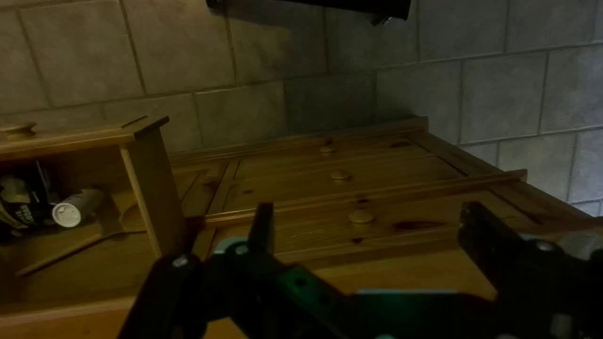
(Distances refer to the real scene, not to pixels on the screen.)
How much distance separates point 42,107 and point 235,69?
646mm

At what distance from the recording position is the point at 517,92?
1243 millimetres

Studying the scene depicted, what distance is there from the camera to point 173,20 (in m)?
1.085

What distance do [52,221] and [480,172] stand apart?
829 millimetres

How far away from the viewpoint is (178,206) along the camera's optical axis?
63.1 centimetres

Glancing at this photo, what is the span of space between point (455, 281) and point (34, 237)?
0.692m

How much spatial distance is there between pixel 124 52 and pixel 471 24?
1138 millimetres

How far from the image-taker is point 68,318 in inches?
15.91

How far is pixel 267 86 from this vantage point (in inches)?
46.11

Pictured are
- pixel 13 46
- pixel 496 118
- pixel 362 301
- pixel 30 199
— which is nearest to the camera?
pixel 362 301

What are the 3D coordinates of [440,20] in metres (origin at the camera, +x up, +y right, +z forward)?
(0.501, 0.454, 1.146)

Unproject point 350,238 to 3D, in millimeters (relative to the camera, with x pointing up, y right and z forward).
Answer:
(-109, 77, 564)

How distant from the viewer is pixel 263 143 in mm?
1168

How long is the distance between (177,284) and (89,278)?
1.988 feet

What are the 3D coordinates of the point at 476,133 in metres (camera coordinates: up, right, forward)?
(0.143, 0.641, 1.280)

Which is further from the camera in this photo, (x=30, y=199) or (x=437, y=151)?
(x=437, y=151)

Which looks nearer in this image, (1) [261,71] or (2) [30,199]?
(2) [30,199]

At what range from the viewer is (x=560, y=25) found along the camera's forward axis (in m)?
1.177

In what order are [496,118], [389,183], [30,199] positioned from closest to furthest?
[30,199], [389,183], [496,118]

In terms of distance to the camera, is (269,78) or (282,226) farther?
(269,78)

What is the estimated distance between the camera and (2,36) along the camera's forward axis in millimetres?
1063

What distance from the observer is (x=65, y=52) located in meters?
1.091

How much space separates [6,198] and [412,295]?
684 mm
